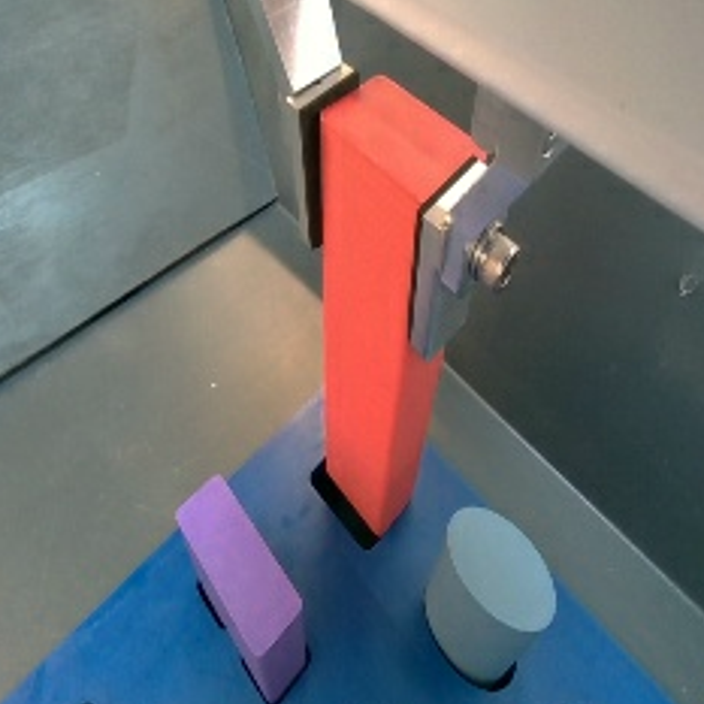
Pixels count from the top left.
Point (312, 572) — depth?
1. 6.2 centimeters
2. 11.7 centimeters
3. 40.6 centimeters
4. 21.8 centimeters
4
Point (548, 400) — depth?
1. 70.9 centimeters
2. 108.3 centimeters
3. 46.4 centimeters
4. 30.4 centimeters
4
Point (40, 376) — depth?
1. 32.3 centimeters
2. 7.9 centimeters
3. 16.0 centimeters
1
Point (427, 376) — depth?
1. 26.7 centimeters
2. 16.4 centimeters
2
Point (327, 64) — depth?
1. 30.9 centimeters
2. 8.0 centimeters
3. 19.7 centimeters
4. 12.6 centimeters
4
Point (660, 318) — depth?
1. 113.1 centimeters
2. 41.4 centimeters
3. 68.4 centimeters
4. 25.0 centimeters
4
